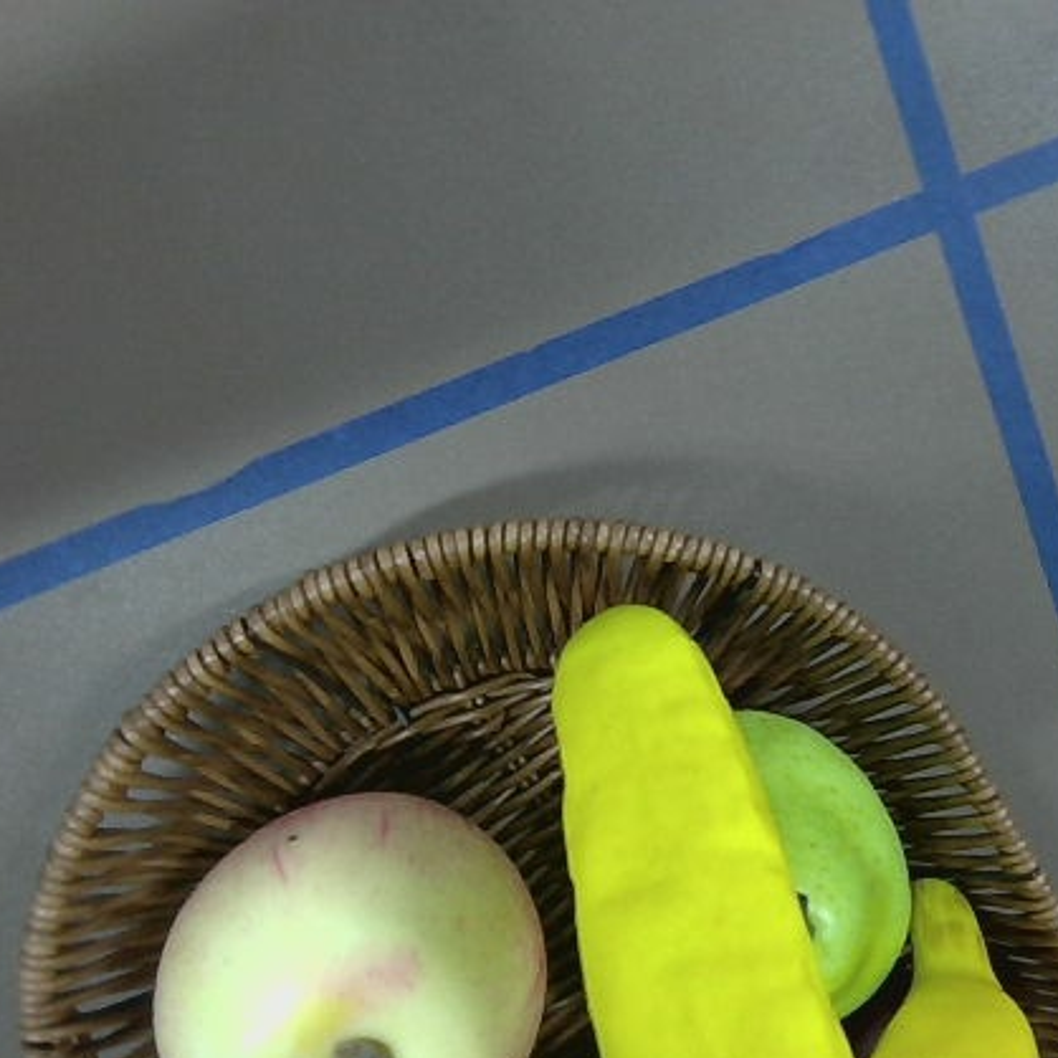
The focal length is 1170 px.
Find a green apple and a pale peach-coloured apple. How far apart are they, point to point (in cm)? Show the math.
Green apple: at (849, 866), depth: about 25.4 cm
Pale peach-coloured apple: at (353, 985), depth: about 23.3 cm
Offset in the image plane: about 10.3 cm
Depth offset = 25.4 - 23.3 = 2.1 cm
Total distance = sqrt(offset in the image plane^2 + depth offset^2) = sqrt(10.3^2 + 2.1^2) = 10.5 cm
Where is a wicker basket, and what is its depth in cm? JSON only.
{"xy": [393, 672], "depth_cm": 27.7}
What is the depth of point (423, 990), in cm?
23.5
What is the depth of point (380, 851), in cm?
24.7
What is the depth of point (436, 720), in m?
0.287
